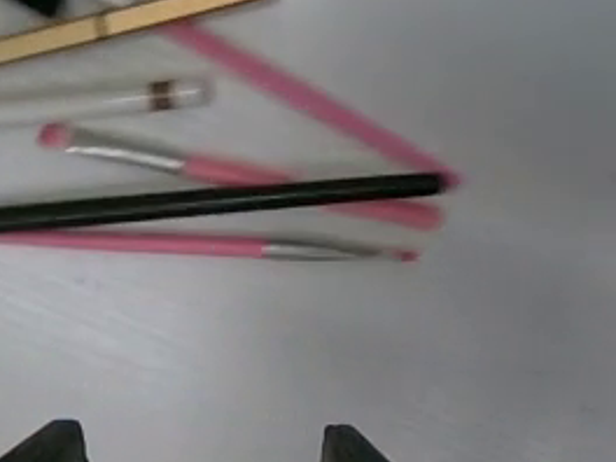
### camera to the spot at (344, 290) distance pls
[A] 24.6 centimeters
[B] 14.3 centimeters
A

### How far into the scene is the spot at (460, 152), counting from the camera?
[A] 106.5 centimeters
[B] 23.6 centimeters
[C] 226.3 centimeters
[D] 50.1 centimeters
B

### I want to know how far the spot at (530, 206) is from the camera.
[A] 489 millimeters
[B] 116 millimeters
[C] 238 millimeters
C

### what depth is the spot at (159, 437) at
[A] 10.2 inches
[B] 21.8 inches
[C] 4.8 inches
A

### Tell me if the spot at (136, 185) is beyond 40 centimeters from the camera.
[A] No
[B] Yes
A

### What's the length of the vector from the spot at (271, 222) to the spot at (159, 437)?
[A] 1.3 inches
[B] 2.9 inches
B

